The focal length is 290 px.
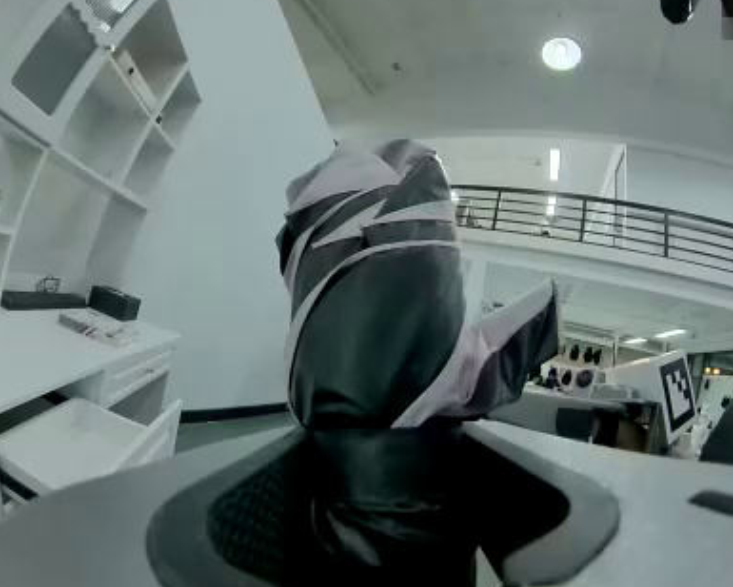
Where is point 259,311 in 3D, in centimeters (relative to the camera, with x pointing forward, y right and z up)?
(213.0, -81.5, -14.0)

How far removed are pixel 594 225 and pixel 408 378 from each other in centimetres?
517.3

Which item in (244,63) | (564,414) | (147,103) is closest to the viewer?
(564,414)

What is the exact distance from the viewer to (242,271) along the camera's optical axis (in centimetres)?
187.1

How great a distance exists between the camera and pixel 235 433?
6.418 ft

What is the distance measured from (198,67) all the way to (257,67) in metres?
0.47

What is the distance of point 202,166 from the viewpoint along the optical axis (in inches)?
53.95

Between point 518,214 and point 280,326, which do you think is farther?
point 518,214

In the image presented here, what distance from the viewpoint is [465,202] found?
4735mm

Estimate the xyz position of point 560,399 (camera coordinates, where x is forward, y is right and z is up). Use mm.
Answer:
(157, 124, -69)

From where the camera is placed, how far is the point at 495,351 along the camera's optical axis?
0.10 metres

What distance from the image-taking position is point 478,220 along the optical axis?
14.957 ft

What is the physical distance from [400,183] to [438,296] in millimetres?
46

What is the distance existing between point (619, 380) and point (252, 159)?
199.2cm

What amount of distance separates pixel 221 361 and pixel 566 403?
2129 millimetres

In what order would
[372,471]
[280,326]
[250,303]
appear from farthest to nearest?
[280,326] > [250,303] > [372,471]

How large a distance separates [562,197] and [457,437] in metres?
5.20

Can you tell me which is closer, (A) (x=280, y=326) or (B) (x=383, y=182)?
(B) (x=383, y=182)

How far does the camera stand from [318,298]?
10.1 cm

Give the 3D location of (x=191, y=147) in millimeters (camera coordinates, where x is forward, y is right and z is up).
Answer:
(1265, -910, 747)

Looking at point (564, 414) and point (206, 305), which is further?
point (206, 305)

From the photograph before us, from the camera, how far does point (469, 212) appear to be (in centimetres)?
473.3

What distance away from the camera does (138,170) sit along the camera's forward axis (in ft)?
3.67
